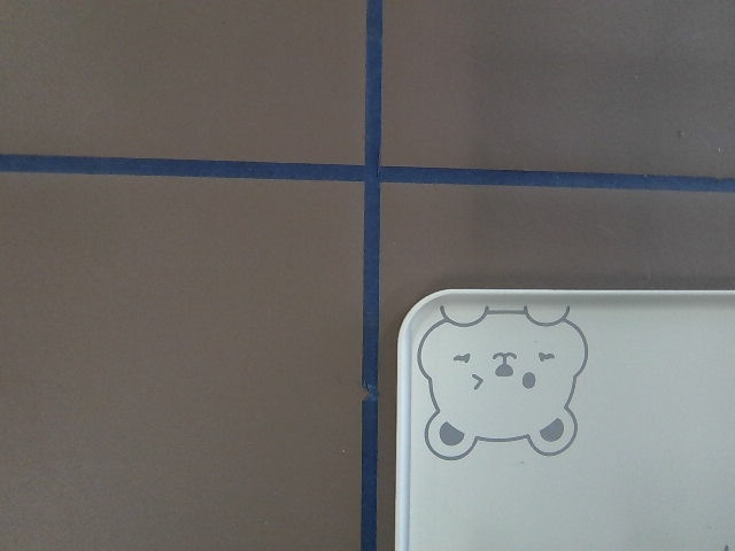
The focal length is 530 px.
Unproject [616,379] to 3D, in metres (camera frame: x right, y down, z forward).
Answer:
(0.165, 0.067, 0.355)

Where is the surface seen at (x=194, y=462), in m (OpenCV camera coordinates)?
(-0.105, 0.111, 0.323)

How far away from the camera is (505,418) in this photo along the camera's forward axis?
1.134ft

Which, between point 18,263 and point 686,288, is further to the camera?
point 686,288

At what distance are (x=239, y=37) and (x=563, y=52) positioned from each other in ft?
0.664

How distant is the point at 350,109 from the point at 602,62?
6.59 inches

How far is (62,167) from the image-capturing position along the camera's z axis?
30.5 cm

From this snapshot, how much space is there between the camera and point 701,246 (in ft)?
1.183

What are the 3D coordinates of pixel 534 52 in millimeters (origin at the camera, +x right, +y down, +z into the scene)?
(106, -144, 339)

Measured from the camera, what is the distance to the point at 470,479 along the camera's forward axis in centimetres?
34.4

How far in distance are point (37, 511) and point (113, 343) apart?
108 mm

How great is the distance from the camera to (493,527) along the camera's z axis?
346 mm

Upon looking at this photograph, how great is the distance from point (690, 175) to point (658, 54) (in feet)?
0.270

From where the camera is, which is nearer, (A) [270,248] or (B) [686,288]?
(A) [270,248]

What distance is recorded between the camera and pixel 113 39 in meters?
0.305

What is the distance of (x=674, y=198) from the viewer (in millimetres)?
357

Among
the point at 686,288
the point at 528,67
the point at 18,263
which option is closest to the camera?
the point at 18,263

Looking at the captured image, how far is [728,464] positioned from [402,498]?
0.761 feet

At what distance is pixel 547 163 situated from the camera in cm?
34.3

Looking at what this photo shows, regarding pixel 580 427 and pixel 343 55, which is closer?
pixel 343 55

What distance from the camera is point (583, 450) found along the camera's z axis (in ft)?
1.160

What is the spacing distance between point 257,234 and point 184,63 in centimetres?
10.8

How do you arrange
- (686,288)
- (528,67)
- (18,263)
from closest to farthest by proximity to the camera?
(18,263) < (528,67) < (686,288)
